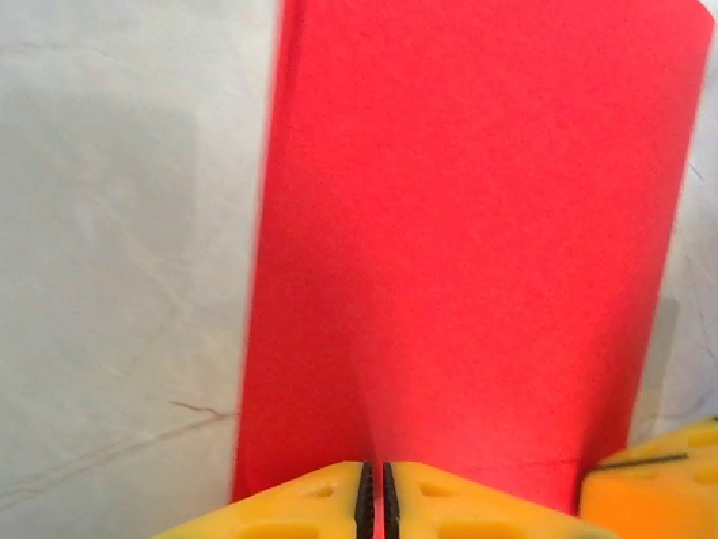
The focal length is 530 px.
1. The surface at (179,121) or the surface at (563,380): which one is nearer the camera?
The surface at (179,121).
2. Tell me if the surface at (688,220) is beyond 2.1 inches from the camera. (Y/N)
Y.
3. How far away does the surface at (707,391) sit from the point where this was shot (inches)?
5.5 inches.
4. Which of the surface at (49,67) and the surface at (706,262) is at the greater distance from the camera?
The surface at (706,262).
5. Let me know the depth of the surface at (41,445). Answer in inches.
2.8 inches.
